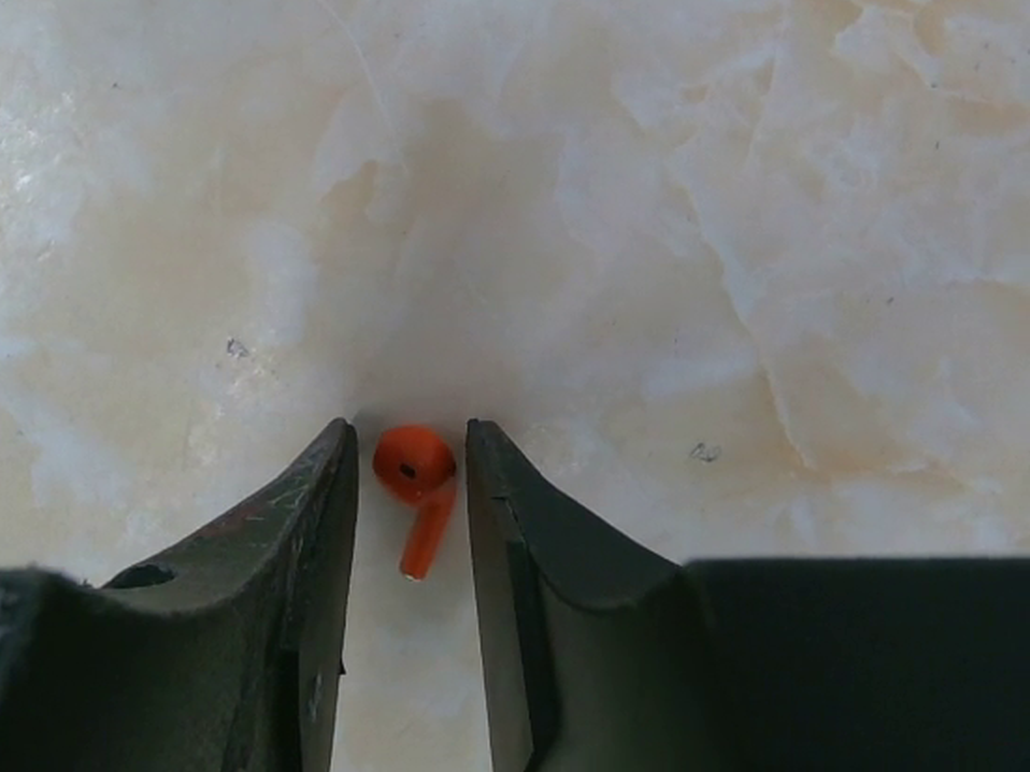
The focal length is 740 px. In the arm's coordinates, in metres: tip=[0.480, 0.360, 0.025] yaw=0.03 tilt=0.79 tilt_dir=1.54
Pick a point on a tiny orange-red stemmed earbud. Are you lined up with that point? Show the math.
Tiny orange-red stemmed earbud: at (415, 477)
Going straight down, the gripper lands at: (416, 431)
Gap right in the picture ≈ 0.000 m
Gap up in the picture ≈ -0.010 m
Picture right, in the arm's axes = (cos(yaw), sin(yaw)) = (cos(0.03), sin(0.03)) = (1.000, 0.030)
Picture up, in the arm's axes = (-sin(yaw), cos(yaw)) = (-0.030, 1.000)
Move = gap right × picture right + gap up × picture up = 0.000 × (1.000, 0.030) + (-0.010) × (-0.030, 1.000) = (0.000, -0.010) m
New position = tip + move = (0.480, 0.360) + (0.000, -0.010) = (0.480, 0.350) m
Length of the move = √(0.000² + (-0.010)²) = 0.010 m
Lined up (within 0.02 m)? 0.010 < 0.02, so yes
